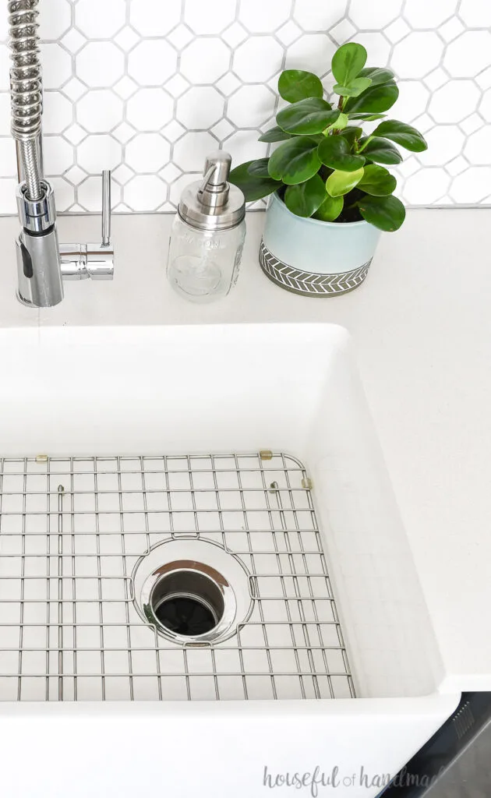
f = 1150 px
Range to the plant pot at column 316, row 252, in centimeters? 118.1 centimeters
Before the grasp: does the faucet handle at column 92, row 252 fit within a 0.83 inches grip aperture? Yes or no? No
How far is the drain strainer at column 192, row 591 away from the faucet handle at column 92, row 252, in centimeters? 37.1 centimeters
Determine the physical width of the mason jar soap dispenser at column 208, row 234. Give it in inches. 2.9 inches
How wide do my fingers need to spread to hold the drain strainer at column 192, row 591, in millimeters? 110 millimeters
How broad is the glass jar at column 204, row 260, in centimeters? 8.4 centimeters
